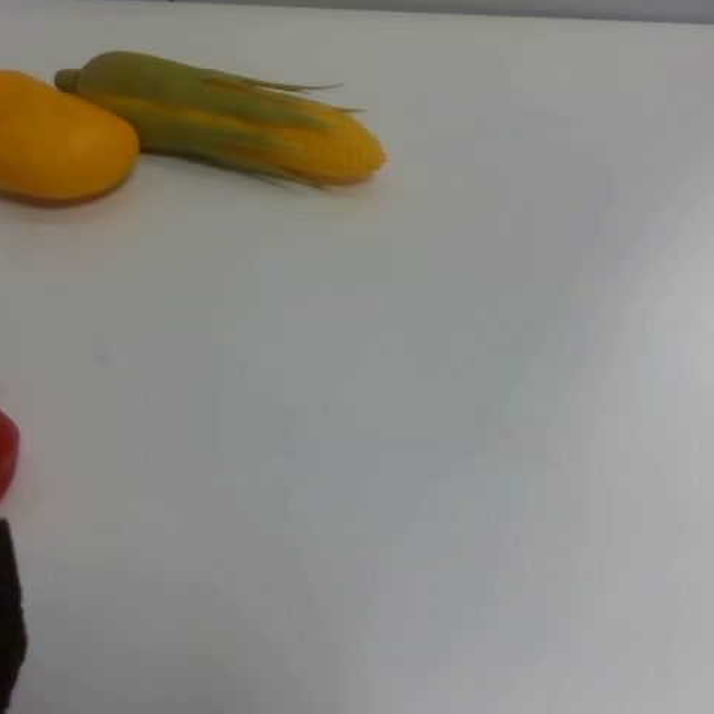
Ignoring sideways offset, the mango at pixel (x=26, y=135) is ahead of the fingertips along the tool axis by 37.4 centimetres.
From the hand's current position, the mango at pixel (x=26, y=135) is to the left.
